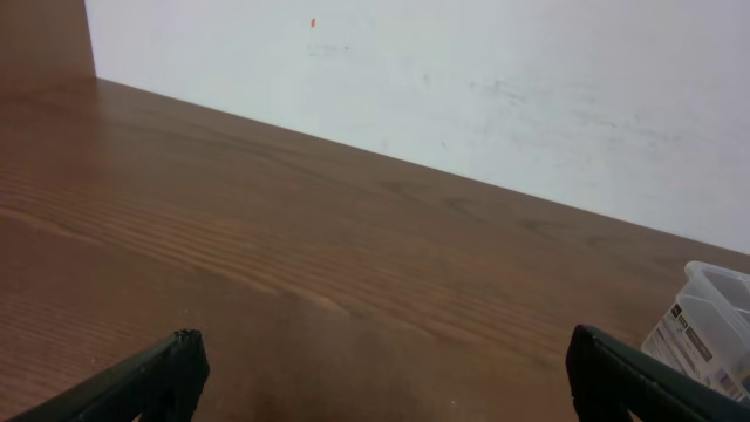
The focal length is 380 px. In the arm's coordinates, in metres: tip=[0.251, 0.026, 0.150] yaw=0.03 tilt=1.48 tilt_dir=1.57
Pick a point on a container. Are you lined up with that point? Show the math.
Container: pixel (696, 341)
Spot straight below the gripper: below the picture
Gap right in the picture ≈ 0.286 m
Gap up in the picture ≈ 0.136 m
Picture right, in the arm's axes = (cos(yaw), sin(yaw)) = (cos(0.03), sin(0.03)) = (1.000, 0.030)
Picture up, in the arm's axes = (-sin(yaw), cos(yaw)) = (-0.030, 1.000)
Move = gap right * picture right + gap up * picture up = 0.286 * (1.000, 0.030) + 0.136 * (-0.030, 1.000) = (0.282, 0.145) m
Target = tip + move = (0.251, 0.026) + (0.282, 0.145) = (0.533, 0.171) m
Length of the move = sqrt(0.282^2 + 0.145^2) = 0.317 m
Lined up (within 0.02 m)? 0.317 >= 0.02, so no
